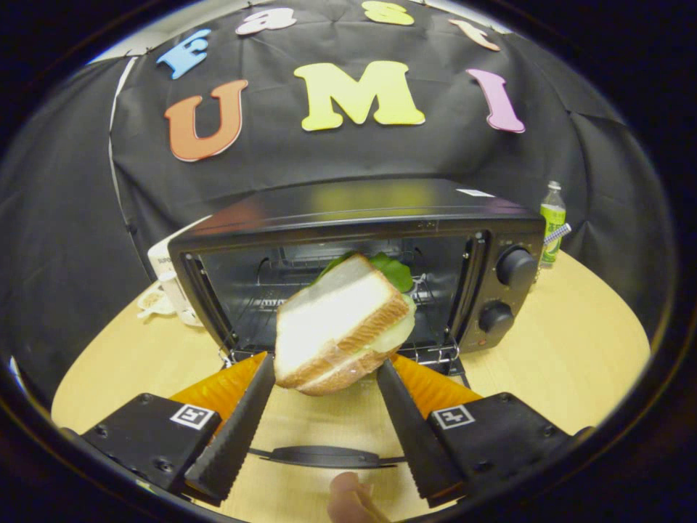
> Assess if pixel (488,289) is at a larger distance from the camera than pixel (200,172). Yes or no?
no
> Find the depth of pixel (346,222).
144 mm
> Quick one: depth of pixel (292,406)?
188 mm
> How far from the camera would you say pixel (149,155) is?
477 mm
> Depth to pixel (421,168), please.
565 mm
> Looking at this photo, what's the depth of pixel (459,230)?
145 mm
